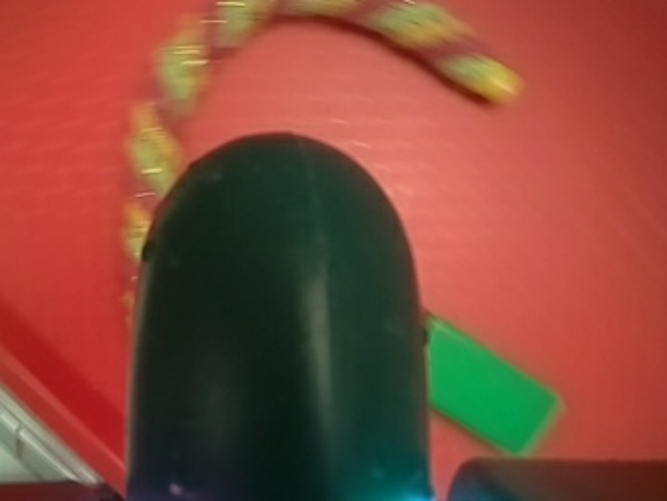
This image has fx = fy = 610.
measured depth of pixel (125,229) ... 10 inches
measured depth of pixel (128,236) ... 10 inches
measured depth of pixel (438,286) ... 11 inches
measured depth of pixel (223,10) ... 10 inches
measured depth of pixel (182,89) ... 10 inches
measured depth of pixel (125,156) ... 10 inches
